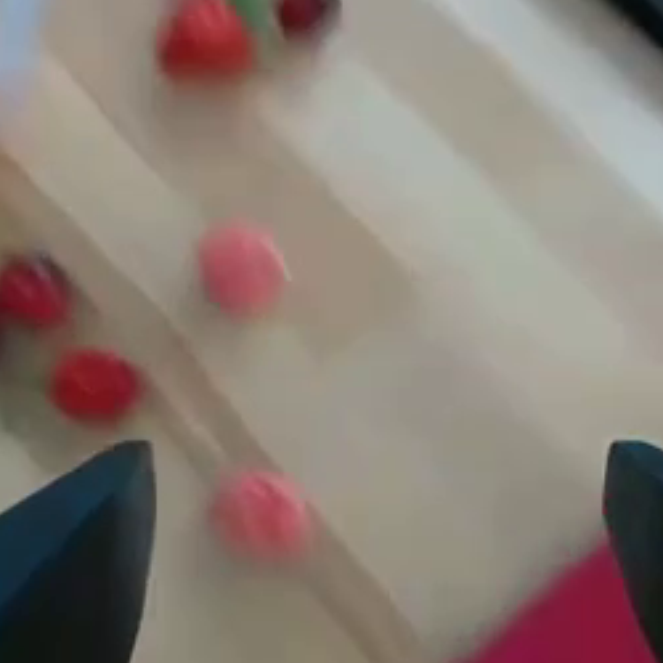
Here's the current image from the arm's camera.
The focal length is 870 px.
Which direction, left or right as seen in the image, should the small red cherry at column 94, row 383 be nudged to get it closer to the red toy strawberry at column 205, row 46?
Answer:
Right.
Dragging the red toy strawberry at column 205, row 46 to the right in the image: toward the centre or away from the centre?
Answer:
Toward the centre.
If every pixel's x were replaced by width minus x, which side would the small red cherry at column 94, row 383 land on, right or left?
Answer:
Right.
